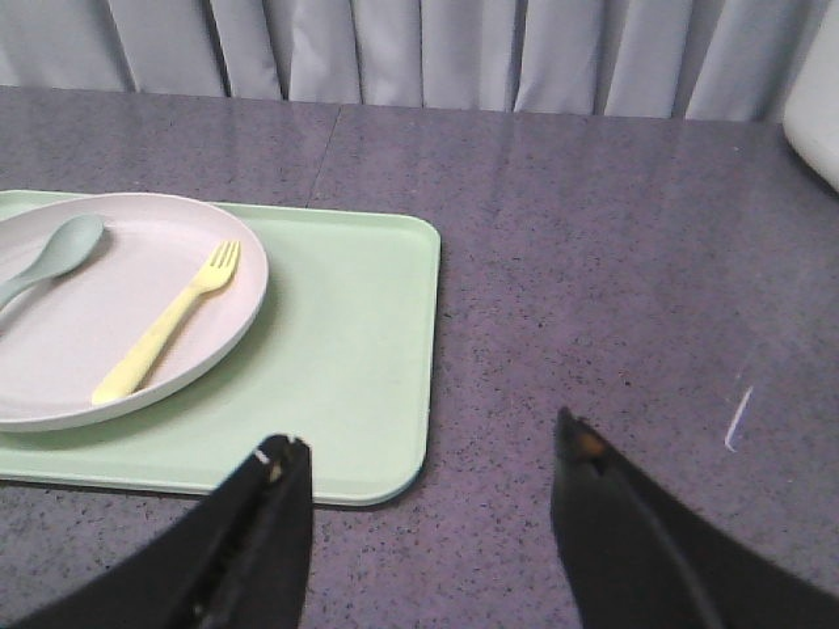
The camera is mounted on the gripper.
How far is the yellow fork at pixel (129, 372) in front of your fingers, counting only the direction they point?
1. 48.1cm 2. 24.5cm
2

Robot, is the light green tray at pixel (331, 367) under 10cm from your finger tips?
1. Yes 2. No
2

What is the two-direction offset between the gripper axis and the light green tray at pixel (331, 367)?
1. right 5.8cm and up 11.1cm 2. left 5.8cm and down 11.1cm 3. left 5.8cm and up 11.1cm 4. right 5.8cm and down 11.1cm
2

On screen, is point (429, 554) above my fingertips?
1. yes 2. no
2

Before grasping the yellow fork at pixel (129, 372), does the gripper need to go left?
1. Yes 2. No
1

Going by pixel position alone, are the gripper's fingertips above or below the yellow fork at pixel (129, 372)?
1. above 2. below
2

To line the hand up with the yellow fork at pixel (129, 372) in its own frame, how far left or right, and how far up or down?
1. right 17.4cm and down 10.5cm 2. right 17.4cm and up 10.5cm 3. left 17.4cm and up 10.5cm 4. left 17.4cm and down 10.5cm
4

